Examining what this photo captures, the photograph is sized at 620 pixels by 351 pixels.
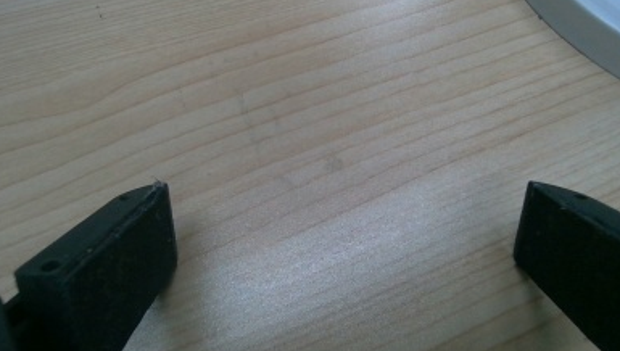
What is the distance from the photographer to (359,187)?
11.9 centimetres

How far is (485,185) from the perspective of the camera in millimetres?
121

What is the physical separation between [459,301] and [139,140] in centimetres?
12.0

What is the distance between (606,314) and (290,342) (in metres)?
0.07

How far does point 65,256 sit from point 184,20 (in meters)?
0.12

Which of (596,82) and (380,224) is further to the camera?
(596,82)

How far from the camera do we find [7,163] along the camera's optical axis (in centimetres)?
12.1

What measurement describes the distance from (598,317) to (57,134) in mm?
166

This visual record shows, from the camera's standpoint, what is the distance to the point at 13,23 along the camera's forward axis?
153 mm

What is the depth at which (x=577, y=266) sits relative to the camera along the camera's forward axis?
0.239ft

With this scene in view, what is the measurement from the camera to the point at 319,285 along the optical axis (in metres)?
0.11

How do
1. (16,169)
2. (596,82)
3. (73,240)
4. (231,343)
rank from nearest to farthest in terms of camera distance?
1. (73,240)
2. (231,343)
3. (16,169)
4. (596,82)

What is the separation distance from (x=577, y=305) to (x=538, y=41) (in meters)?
0.12

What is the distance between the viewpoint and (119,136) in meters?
0.12

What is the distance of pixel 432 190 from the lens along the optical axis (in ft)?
0.39

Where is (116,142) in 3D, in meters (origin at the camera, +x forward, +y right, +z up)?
(0.124, -0.070, 0.012)

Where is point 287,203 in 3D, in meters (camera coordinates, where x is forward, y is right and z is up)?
(0.116, -0.007, -0.009)

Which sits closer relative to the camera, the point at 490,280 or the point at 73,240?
the point at 73,240

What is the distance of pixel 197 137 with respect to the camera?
0.12 m

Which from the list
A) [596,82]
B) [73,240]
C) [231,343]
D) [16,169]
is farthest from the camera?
[596,82]

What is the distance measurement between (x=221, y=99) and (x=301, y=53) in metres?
0.04

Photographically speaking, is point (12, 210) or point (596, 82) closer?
point (12, 210)

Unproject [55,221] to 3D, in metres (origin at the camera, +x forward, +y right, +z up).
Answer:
(0.112, -0.083, -0.015)
